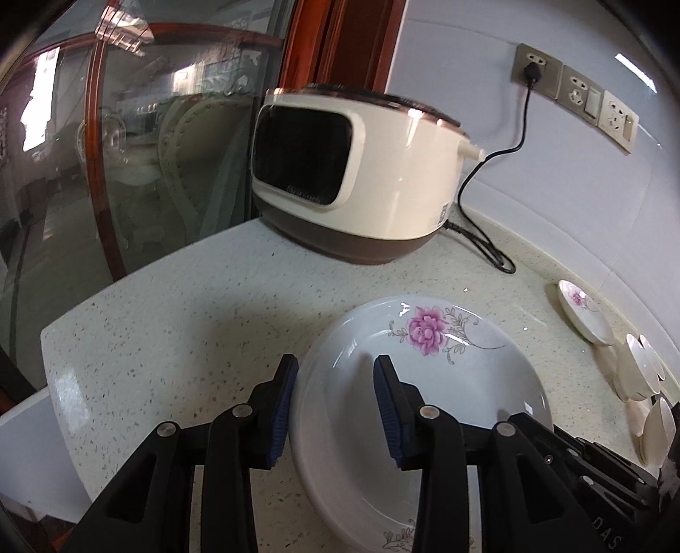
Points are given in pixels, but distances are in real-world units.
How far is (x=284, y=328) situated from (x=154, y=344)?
3.82 inches

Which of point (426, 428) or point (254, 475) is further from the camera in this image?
point (254, 475)

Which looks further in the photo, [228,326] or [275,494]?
[228,326]

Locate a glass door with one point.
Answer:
(127,149)

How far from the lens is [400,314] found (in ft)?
0.478

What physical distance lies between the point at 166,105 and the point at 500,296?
64.7 cm

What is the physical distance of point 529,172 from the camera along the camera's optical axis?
12.41 inches

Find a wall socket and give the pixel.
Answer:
(551, 79)

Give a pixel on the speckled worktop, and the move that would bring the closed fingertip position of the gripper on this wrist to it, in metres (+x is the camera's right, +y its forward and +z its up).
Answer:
(191, 319), offset (-0.106, 0.040, 0.014)

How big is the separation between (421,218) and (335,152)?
10.3cm

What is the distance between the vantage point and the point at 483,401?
0.436ft

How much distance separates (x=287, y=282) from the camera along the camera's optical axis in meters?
0.223

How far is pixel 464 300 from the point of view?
0.842 ft

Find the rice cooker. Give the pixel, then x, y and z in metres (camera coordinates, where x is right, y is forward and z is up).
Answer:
(352,169), at (0.012, 0.179, 0.090)

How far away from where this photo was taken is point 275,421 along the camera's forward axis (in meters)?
0.072

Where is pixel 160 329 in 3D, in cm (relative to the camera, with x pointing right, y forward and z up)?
(-12.7, 15.7, -2.7)

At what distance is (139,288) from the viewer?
179mm

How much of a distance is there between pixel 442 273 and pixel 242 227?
9.30 inches

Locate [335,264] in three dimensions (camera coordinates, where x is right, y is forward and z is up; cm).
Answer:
(-0.1, 25.7, 2.7)

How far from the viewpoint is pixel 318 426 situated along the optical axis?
0.096 meters

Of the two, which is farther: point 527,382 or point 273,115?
point 273,115
